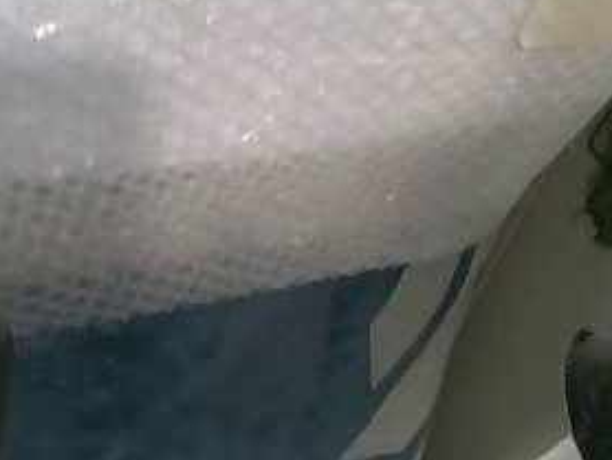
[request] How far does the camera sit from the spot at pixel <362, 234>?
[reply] 323mm
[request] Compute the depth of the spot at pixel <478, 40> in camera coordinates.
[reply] 280mm
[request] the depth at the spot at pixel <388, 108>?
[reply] 278mm
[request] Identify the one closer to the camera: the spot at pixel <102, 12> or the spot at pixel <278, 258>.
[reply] the spot at pixel <102, 12>
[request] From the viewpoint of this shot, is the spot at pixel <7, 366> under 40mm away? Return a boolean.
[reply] false
